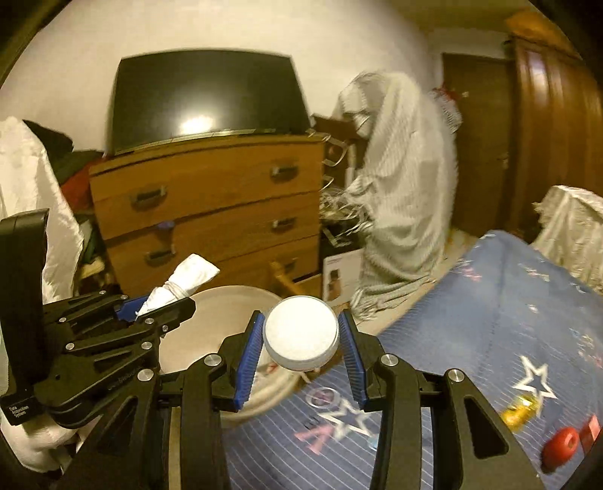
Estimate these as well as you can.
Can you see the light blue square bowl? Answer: no
